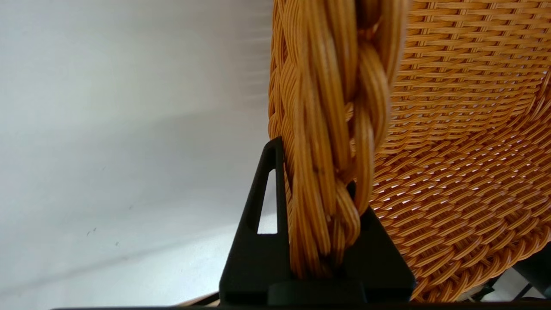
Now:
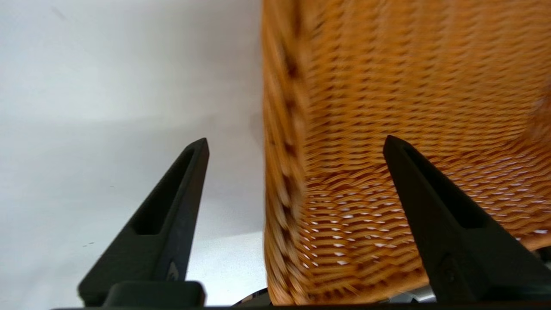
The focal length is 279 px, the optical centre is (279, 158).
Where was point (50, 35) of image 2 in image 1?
out of view
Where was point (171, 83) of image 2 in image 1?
[146, 43]
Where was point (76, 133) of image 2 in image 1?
[49, 114]
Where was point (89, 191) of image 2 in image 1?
[79, 177]
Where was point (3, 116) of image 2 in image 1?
out of view
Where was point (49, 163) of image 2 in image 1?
[28, 151]
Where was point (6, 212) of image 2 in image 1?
out of view
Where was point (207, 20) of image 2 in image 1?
out of view
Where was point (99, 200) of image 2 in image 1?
[92, 185]
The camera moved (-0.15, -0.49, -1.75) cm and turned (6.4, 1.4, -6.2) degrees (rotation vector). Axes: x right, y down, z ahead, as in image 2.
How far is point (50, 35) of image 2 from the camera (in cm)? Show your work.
Match in image 1: out of view, so can't triangulate
Depth ≈ 12.5 cm
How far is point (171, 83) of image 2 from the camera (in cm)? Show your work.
Match in image 1: (146, 43)
Lens distortion: small
Corrected for the turn = (146, 43) rotated by (-6.4, -1.4, 6.2) degrees = (154, 63)
Shift in y = 63 − 83 = -20 px
Pixels from centre = 63 − 158 = -95 px
Depth = (focal length × move down − pixels from centre × move ahead) ÷ shift = (279 × (-0.49) − (-95) × (-1.75)) ÷ (-20) = (-136.71 − 166.25) ÷ (-20) = -302.96 ÷ (-20) = 15.1 cm
